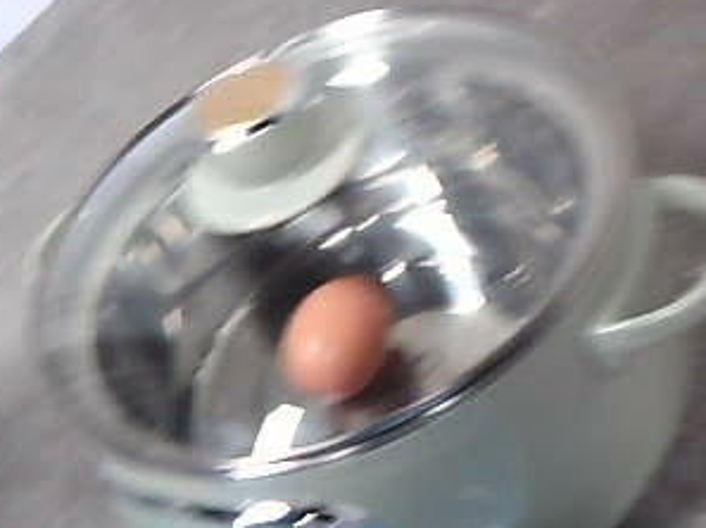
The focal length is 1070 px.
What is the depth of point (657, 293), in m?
0.366
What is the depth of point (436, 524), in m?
0.358
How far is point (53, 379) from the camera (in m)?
0.413
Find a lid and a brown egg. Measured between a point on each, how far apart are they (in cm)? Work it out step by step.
Lid: at (436, 160), depth ≈ 47.0 cm
Brown egg: at (336, 334), depth ≈ 43.6 cm
Difference in the image plane ≈ 9.0 cm
Depth difference = 47.0 − 43.6 = 3.4 cm
Total distance = √(difference in the image plane² + depth difference²) = √(9.0² + 3.4²) = 9.6 cm
